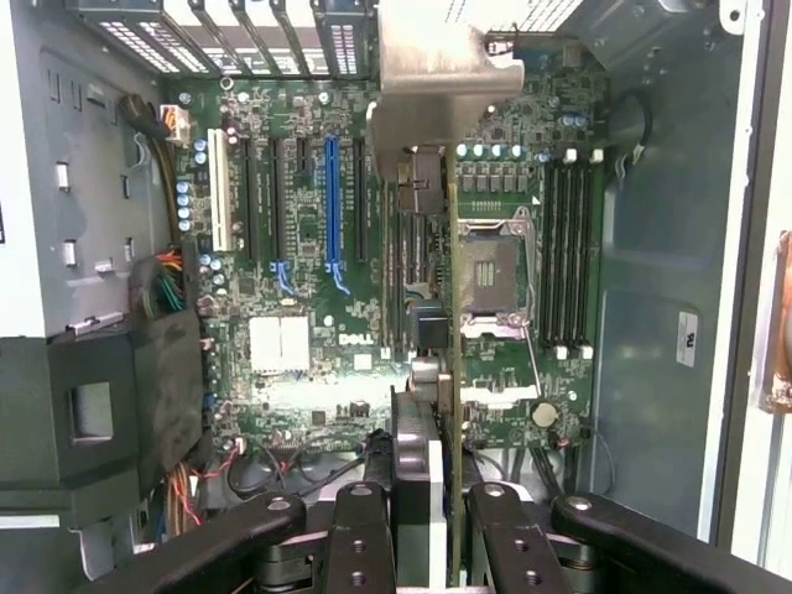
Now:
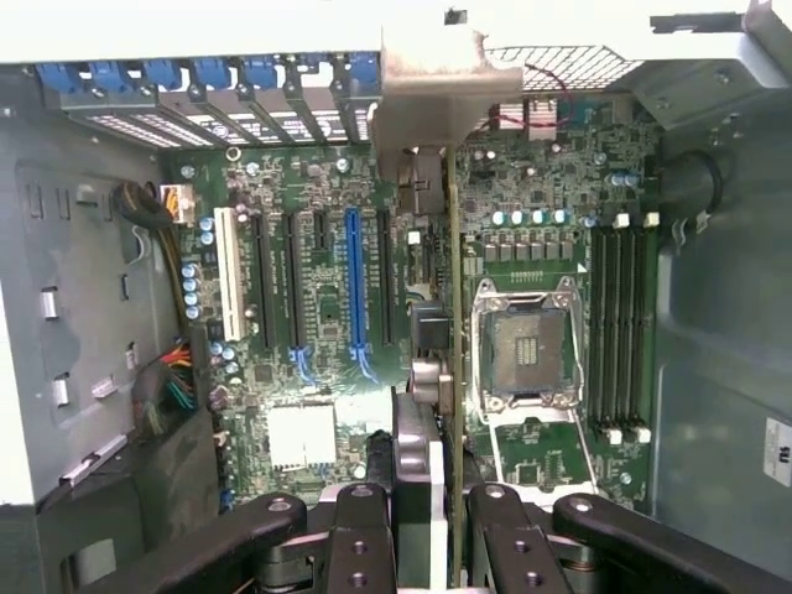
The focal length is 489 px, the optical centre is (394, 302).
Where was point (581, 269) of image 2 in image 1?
[535, 201]
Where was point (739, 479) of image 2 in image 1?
[658, 372]
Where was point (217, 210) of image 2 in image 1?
[210, 132]
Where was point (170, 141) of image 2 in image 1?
[170, 64]
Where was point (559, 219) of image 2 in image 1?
[516, 154]
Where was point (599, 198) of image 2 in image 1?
[552, 138]
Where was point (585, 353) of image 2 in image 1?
[537, 277]
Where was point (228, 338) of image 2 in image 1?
[216, 249]
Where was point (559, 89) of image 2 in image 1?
[514, 31]
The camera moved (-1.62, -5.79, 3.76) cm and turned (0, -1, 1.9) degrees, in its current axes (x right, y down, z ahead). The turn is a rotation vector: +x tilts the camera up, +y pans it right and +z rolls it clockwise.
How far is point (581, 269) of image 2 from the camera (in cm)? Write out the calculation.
In image 1: (535, 201)
Lens distortion: small
Corrected for the turn = (535, 201) rotated by (0, 1, -1.9) degrees = (541, 196)
Parallax in y = 196 - 269 = -73 px
Pixels from centre = 196 - 302 = -106 px
Depth = (focal length * move down - pixels from centre * move ahead) / parallax = (489 * (-5.79) - (-106) * 3.76) / (-73) = (-2831.31 - (-398.56)) / (-73) = -2432.75 / (-73) = 33.3 cm
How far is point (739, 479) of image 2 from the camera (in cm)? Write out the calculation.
In image 1: (658, 372)
Lens distortion: small
Corrected for the turn = (658, 372) rotated by (0, 1, -1.9) degrees = (671, 364)
Parallax in y = 364 - 479 = -115 px
Pixels from centre = 364 - 302 = 62 px
Depth = (focal length * move down - pixels from centre * move ahead) / parallax = (489 * (-5.79) - 62 * 3.76) / (-115) = (-2831.31 - 233.12) / (-115) = -3064.43 / (-115) = 26.6 cm
